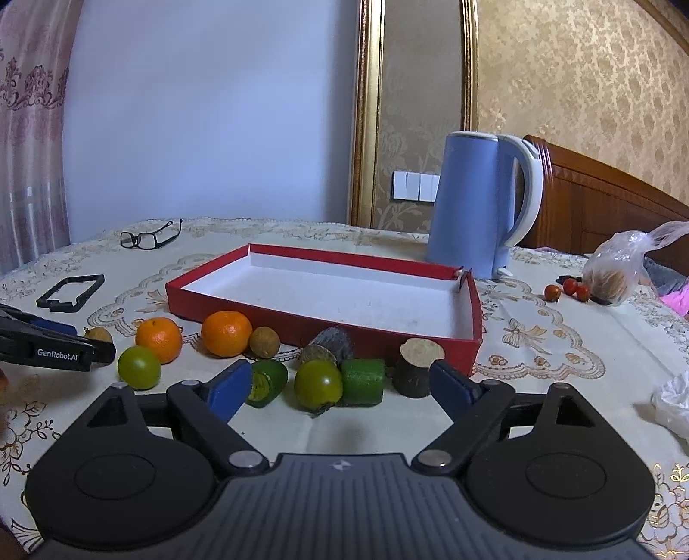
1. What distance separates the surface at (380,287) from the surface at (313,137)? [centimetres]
approx 77.7 cm
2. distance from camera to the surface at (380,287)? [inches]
I'd estimate 16.4 in.
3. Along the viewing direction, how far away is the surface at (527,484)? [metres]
Around 0.043 m.
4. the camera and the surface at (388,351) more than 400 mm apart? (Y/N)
N.
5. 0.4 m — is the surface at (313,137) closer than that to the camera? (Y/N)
N.
